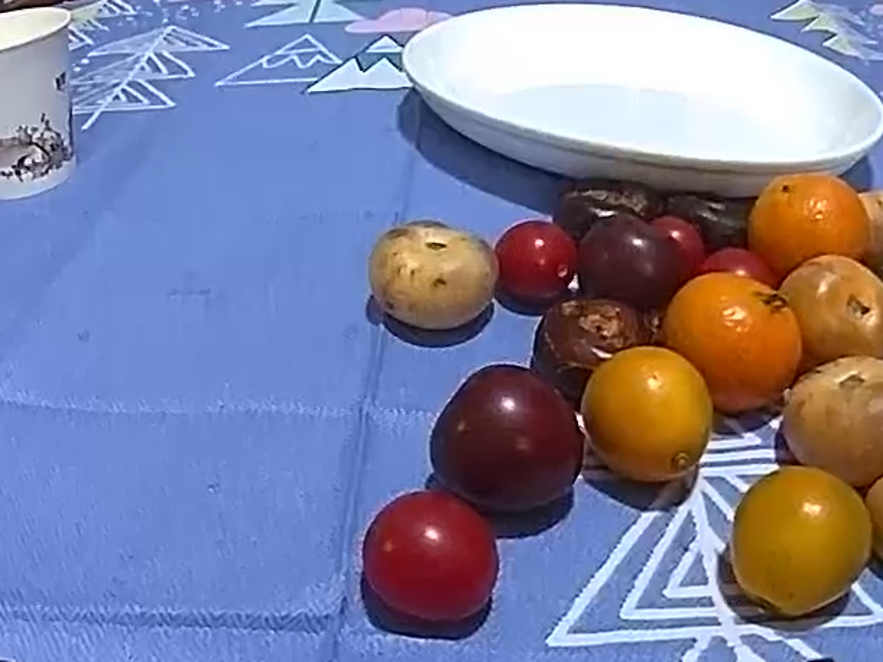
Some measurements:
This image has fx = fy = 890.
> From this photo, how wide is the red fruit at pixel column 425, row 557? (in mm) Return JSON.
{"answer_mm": 32}
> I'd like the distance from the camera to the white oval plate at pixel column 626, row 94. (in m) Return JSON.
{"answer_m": 0.47}
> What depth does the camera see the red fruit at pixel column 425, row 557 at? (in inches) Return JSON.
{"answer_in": 8}
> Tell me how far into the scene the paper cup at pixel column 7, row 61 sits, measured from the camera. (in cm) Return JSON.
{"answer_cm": 36}
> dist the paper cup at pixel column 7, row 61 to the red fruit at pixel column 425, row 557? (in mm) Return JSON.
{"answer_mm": 313}
